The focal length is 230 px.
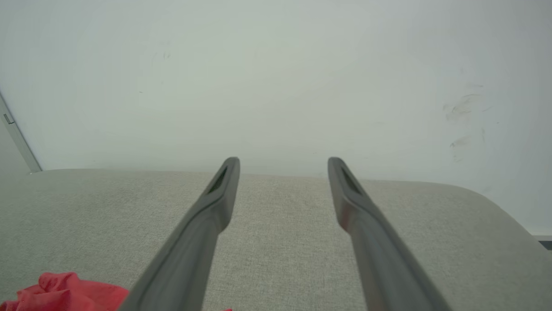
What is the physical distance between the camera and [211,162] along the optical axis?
0.690 m

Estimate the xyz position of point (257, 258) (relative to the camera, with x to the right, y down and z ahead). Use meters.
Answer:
(-0.023, 0.130, 0.285)

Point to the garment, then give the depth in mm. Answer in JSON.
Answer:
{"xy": [58, 295], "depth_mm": 193}

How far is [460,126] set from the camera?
0.539 metres

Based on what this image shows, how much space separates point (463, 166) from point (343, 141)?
33.1cm

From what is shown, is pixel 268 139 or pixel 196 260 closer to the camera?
pixel 196 260

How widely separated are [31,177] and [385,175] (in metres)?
0.929

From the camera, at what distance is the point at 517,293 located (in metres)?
0.230

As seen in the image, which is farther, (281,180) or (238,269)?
(281,180)

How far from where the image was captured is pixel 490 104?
507 mm

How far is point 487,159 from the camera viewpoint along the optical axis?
564 millimetres

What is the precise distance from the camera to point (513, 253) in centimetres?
28.0

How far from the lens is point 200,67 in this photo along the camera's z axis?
22.61 inches

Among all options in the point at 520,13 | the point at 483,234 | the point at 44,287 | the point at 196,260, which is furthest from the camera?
the point at 520,13

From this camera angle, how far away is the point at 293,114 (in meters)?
0.589

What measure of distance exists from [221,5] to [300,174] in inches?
18.63

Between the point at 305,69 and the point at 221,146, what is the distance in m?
0.319

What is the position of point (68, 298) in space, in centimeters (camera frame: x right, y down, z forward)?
(-19.0, 13.1, 19.8)
